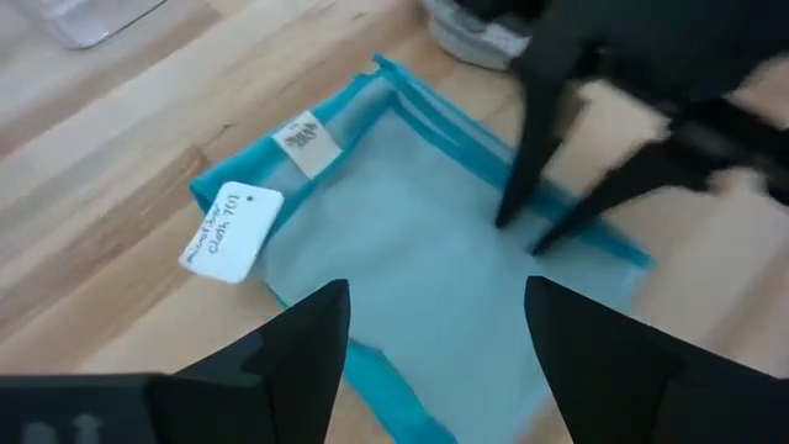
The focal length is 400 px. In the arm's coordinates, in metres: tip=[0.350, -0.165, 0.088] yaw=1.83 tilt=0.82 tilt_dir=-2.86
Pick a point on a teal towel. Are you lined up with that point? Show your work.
Teal towel: pixel (370, 369)
Where the gripper would land if lowered vertically: (424, 354)
Gap right in the image ~ -0.027 m
Gap up in the image ~ -0.006 m
Image right, in the arm's axes = (cos(yaw), sin(yaw)) = (cos(1.83), sin(1.83)) = (-0.256, 0.967)
Image up, in the arm's axes = (-sin(yaw), cos(yaw)) = (-0.967, -0.256)
Move = gap right * image right + gap up * image up = -0.027 * (-0.256, 0.967) + (-0.006) * (-0.967, -0.256) = (0.013, -0.025) m
Goal = tip + move = (0.350, -0.165) + (0.013, -0.025) = (0.363, -0.190) m
Length of the move = sqrt(0.013**2 + (-0.025)**2) = 0.028 m
Lined up (within 0.02 m)? 0.028 >= 0.02, so no
